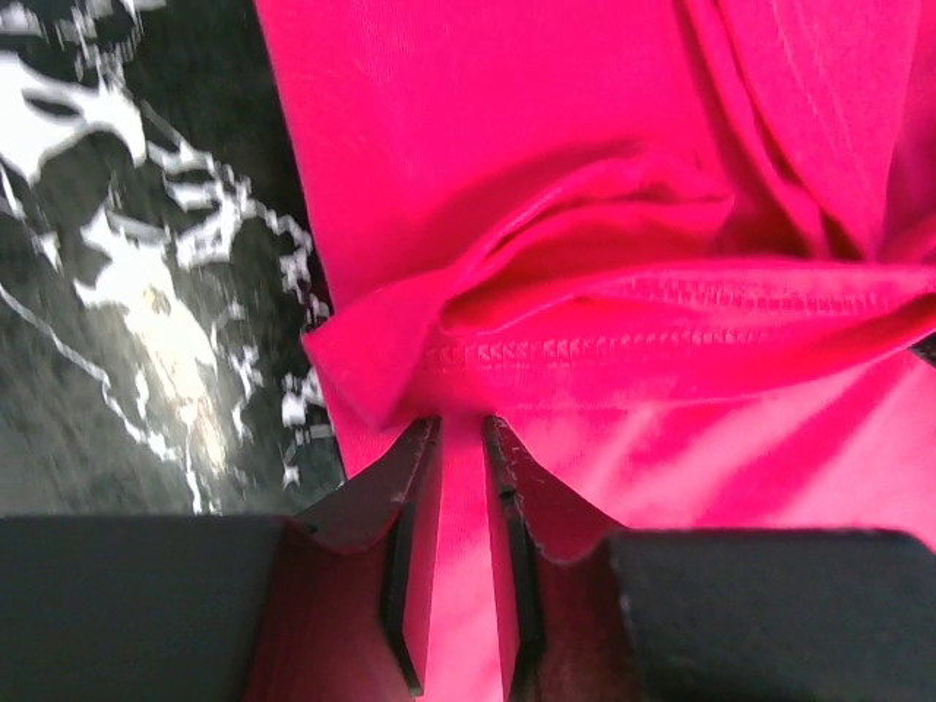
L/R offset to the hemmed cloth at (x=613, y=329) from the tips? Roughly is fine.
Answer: Maybe 4 cm right.
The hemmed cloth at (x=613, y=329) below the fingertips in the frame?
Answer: No.
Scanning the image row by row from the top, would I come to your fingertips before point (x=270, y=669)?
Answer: Yes.
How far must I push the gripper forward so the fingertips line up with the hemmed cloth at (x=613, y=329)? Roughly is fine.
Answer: Roughly 1 cm.
